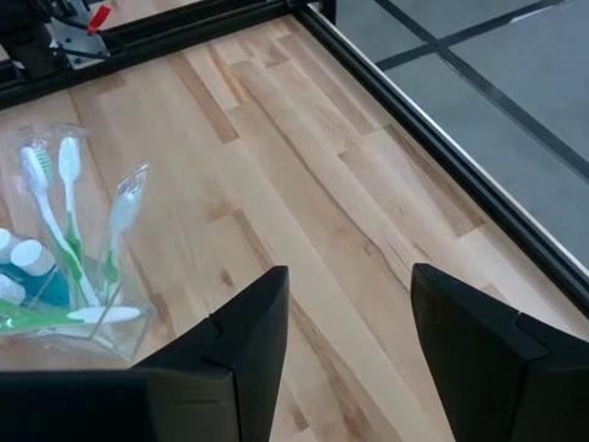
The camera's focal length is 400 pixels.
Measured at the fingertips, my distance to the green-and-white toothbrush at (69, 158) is 0.261 meters.
